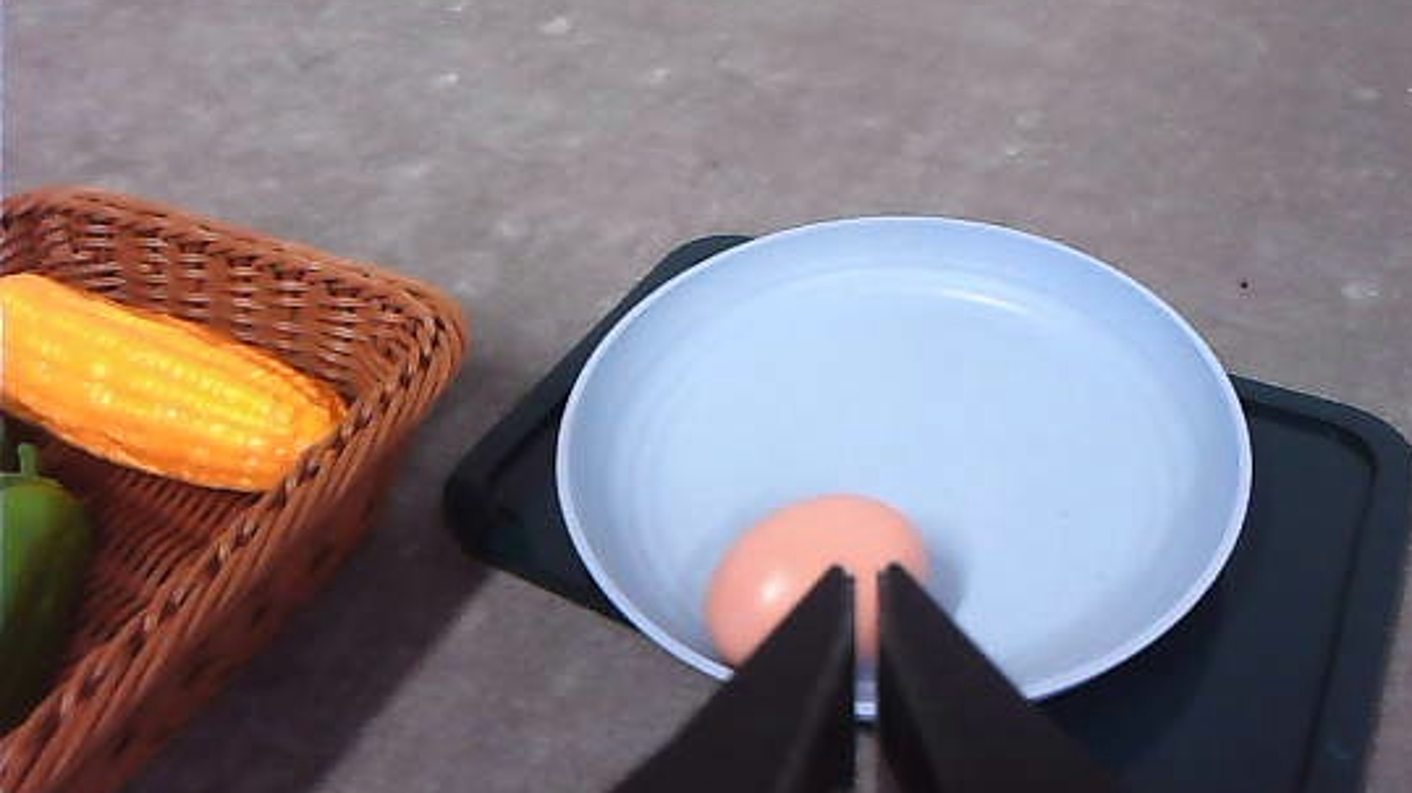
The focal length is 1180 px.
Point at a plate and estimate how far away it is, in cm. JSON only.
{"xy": [981, 378], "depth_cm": 39.0}
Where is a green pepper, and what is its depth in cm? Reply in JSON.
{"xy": [43, 522], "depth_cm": 30.6}
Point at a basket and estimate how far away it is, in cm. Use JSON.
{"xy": [200, 569], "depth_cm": 27.1}
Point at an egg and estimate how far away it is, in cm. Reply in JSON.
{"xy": [776, 561], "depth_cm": 28.9}
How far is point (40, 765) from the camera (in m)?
0.237
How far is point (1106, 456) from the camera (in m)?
0.361
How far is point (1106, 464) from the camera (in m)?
0.358
